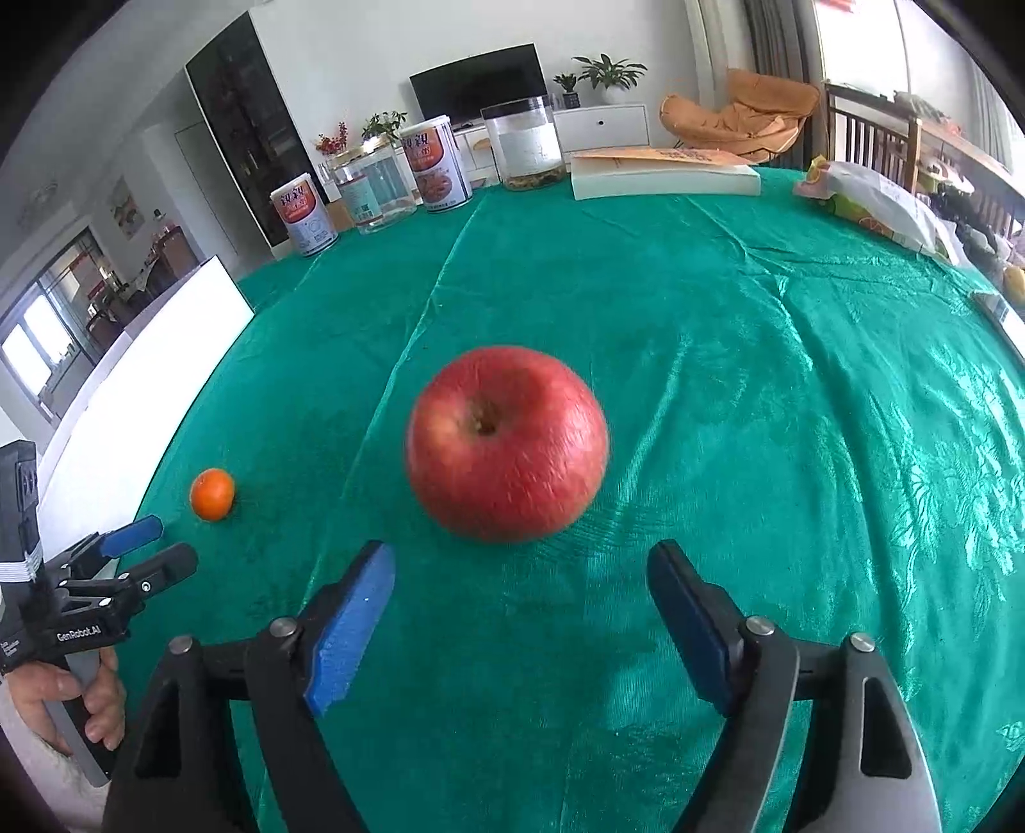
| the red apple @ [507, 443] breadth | 6.4cm. |
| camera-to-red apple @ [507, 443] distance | 11.3cm. |
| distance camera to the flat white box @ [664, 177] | 31.4cm. |
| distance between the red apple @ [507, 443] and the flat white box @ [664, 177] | 36.8cm. |
